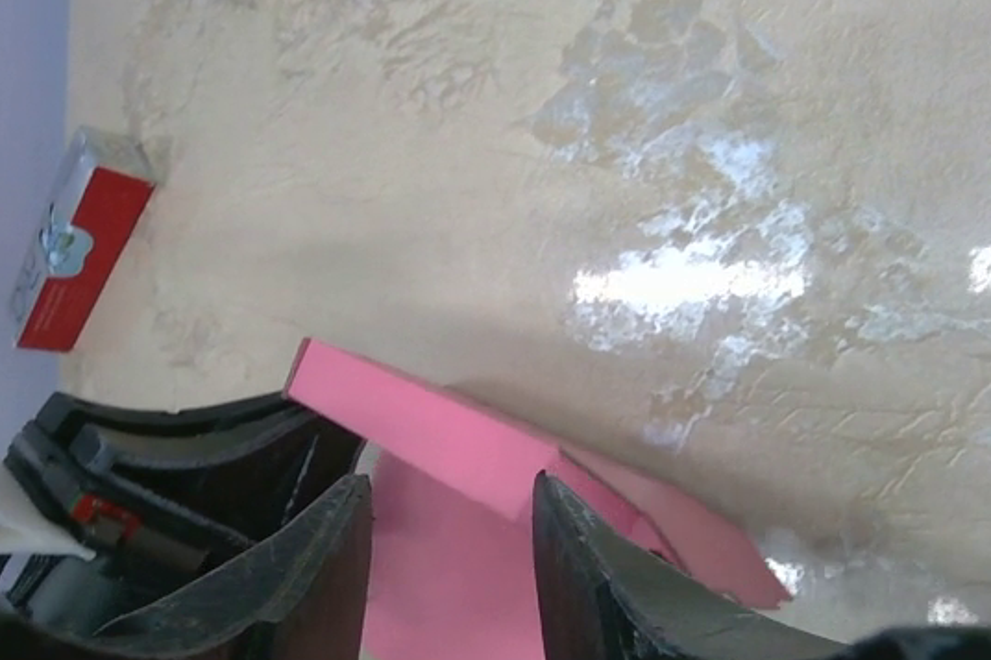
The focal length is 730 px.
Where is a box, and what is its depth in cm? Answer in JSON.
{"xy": [104, 183], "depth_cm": 48.9}
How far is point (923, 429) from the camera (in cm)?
21.3
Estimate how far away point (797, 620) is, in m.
0.236
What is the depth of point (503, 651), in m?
0.297
